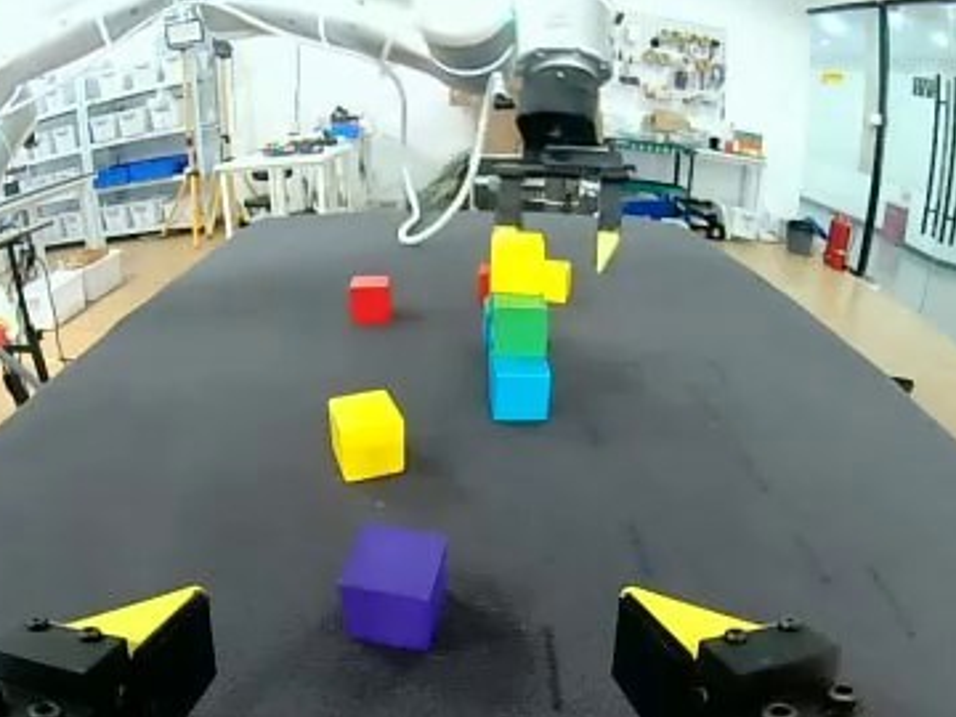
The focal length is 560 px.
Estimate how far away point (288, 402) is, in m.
0.330
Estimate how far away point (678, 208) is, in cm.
409.1
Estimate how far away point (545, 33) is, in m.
0.430
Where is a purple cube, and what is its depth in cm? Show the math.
Pixel: (394, 585)
Edge pixels: (340, 582), (443, 593)
Size in pixels = √((443 - 340)² + (593 - 582)²) = 104 px
Actual size ≈ 3.3 cm
Depth = focal length × actual size / size in pixels = 560 × 3.3 / 104 = 17.8 cm
